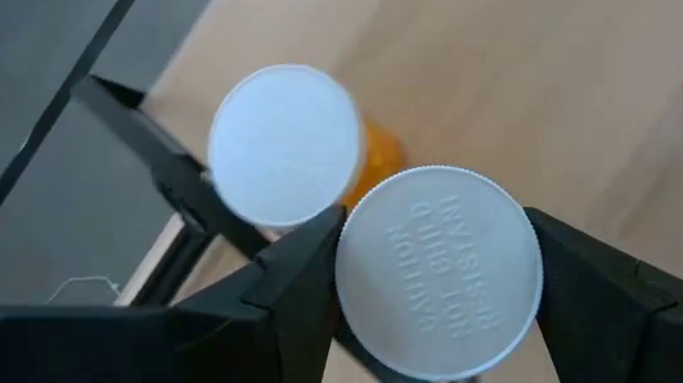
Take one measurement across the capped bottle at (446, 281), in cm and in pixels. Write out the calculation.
True size ≈ 4.5 cm
Edge pixels: (363, 198), (513, 348)
Size in the image = √((513 - 363)² + (348 - 198)²) = 212 px
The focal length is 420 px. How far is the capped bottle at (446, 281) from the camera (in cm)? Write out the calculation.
Depth = focal length · true size / size in the image = 420 · 4.5 / 212 = 8.9 cm
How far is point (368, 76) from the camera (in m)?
0.179
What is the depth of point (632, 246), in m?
0.288
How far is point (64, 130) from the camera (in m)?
1.180
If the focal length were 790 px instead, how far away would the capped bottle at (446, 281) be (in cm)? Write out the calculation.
Depth = focal length · true size / size in the image = 790 · 4.5 / 212 = 16.8 cm
